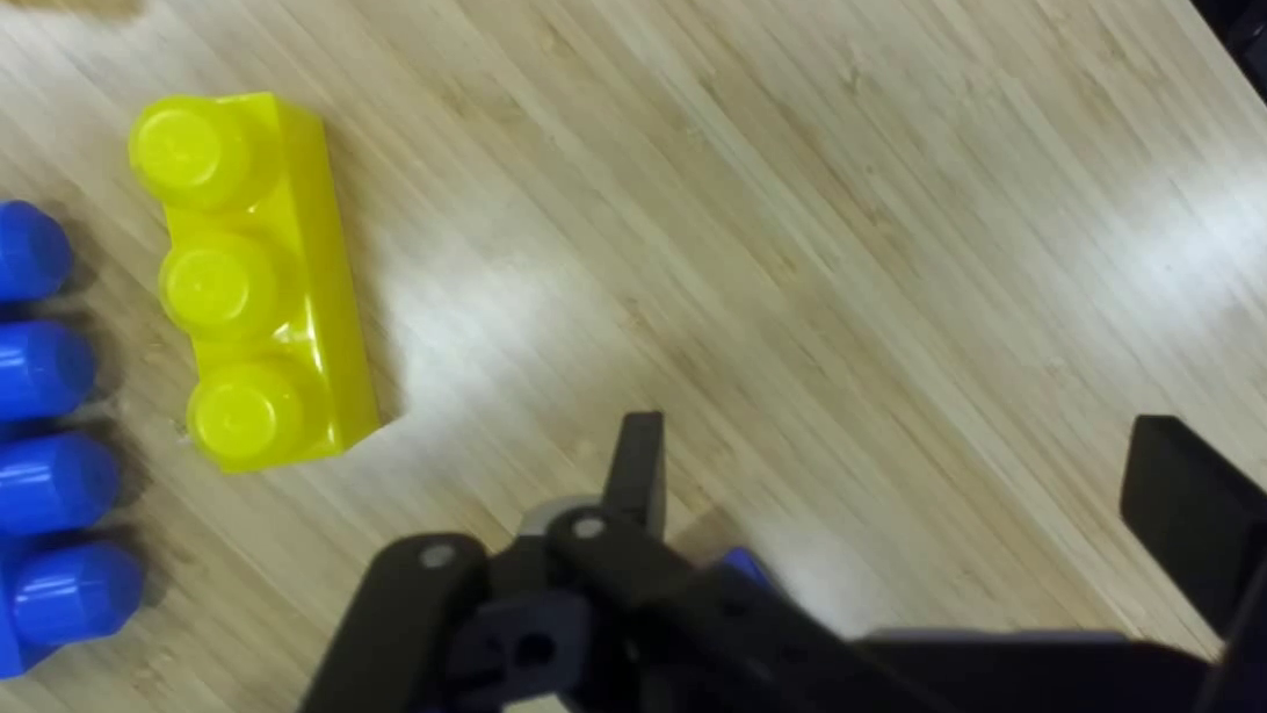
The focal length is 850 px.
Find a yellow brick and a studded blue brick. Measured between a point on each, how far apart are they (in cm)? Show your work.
Yellow brick: pixel (267, 290), depth ≈ 21.1 cm
Studded blue brick: pixel (53, 483), depth ≈ 22.3 cm
Difference across the image ≈ 8.0 cm
Depth difference = 22.3 − 21.1 = 1.2 cm
Distance = √(difference across the image² + depth difference²) = √(8.0² + 1.2²) = 8.1 cm
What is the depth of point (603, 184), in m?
0.26
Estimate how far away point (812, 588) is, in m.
0.29
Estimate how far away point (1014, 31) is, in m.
0.28
